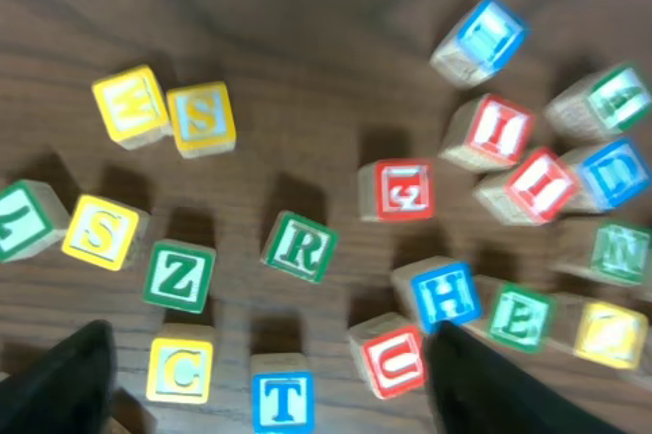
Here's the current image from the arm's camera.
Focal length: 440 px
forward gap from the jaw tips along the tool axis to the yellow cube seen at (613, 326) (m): 0.10
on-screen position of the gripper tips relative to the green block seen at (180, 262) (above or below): below
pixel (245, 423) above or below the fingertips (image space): below
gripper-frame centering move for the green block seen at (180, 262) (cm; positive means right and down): -4, 5
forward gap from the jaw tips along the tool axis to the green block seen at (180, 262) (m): 0.11
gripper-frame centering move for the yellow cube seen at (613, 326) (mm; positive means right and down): 183, 93
